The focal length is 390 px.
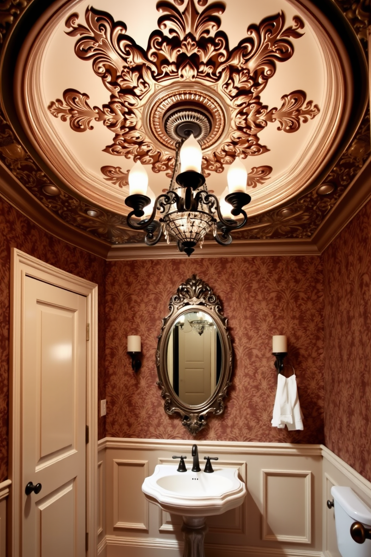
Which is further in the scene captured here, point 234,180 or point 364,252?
point 364,252

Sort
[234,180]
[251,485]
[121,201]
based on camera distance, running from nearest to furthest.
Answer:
[234,180]
[121,201]
[251,485]

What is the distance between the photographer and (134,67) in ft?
4.61

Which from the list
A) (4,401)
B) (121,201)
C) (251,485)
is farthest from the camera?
(251,485)

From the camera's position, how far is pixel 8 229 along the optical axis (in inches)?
81.2

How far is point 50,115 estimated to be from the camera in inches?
64.8

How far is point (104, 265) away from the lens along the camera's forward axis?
10.7 feet

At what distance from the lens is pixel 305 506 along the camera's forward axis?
2.86 m

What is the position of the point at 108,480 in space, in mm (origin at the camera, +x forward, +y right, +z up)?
(3083, -613, -1615)

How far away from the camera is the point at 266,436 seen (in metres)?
2.97

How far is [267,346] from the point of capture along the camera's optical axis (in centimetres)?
306

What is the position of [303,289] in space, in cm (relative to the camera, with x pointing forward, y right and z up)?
(307, 93, -9)

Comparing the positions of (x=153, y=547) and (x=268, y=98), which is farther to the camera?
(x=153, y=547)

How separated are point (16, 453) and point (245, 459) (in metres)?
1.70

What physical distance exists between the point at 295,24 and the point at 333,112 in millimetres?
437

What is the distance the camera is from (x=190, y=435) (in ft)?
9.96

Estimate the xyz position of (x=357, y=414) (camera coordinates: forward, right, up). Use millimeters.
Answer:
(2140, 956, -754)

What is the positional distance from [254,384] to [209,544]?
1.24 m

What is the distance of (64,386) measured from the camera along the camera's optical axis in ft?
8.43

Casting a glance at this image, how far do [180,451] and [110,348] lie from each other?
38.9 inches

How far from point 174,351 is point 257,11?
7.87ft

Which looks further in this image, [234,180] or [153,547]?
[153,547]

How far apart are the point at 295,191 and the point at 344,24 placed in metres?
1.10
